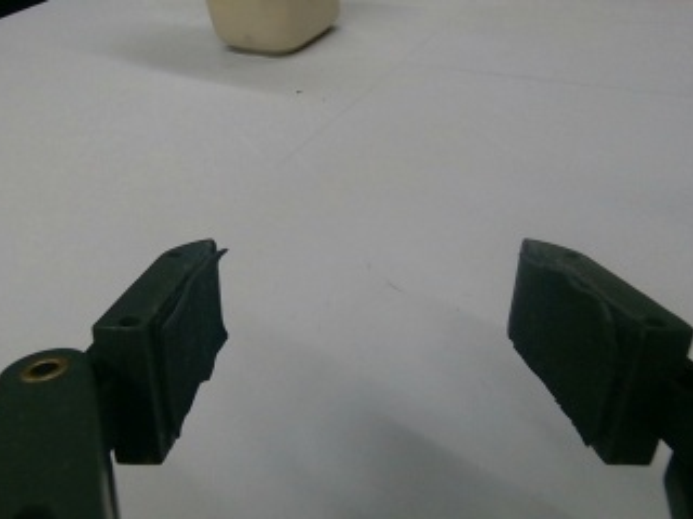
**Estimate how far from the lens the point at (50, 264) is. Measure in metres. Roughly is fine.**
0.20

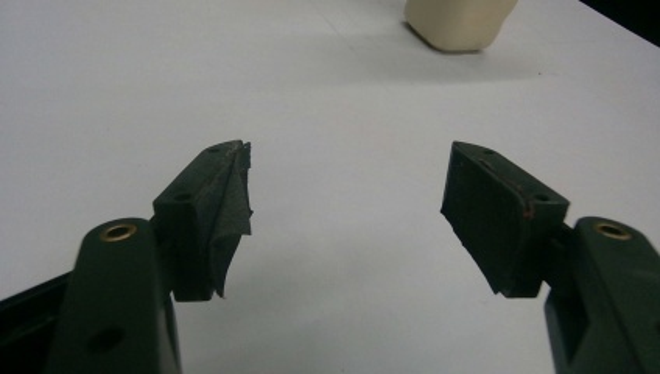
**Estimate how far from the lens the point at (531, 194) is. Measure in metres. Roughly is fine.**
0.08

